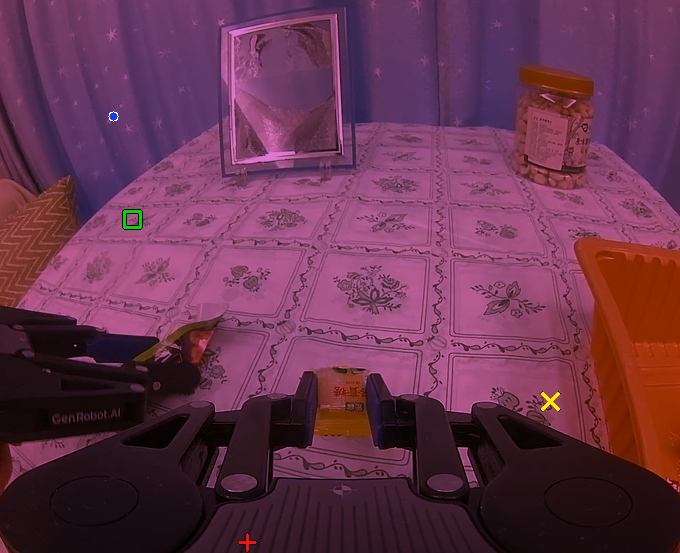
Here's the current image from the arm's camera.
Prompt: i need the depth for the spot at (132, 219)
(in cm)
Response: It's about 40.1 cm away.

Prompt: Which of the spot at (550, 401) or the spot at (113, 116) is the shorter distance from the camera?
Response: The spot at (550, 401).

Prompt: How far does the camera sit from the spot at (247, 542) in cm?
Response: The depth is 4.0 cm.

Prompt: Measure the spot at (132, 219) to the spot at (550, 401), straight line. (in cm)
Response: Approximately 48.0 cm.

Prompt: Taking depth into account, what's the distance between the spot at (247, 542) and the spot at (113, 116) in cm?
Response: roughly 98.3 cm

